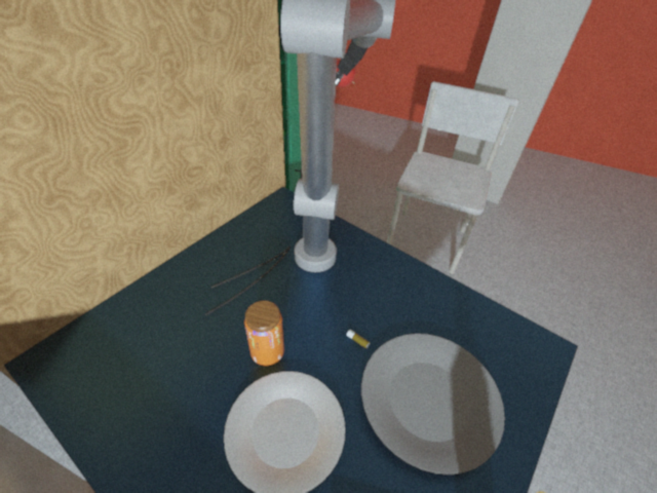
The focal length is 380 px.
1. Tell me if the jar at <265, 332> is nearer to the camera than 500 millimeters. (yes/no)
No.
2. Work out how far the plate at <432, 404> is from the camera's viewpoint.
It's about 718 millimeters away.
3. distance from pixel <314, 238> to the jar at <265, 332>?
Somewhere around 286 millimeters.
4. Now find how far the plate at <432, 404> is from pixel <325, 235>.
Just about 427 millimeters.
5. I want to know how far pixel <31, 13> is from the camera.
Pixel <31, 13> sits about 530 millimeters away.
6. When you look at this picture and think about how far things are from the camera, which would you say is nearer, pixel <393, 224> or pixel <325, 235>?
Pixel <325, 235>, by the look of it.
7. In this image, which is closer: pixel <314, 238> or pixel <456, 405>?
I'd say pixel <456, 405>.
